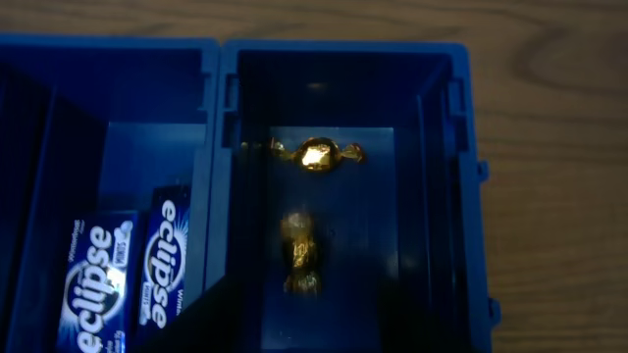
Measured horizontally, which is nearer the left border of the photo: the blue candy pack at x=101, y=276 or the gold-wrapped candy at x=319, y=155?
the blue candy pack
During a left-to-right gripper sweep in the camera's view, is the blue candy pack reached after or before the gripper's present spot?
before
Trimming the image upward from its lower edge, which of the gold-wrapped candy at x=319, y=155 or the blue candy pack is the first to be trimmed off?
the blue candy pack
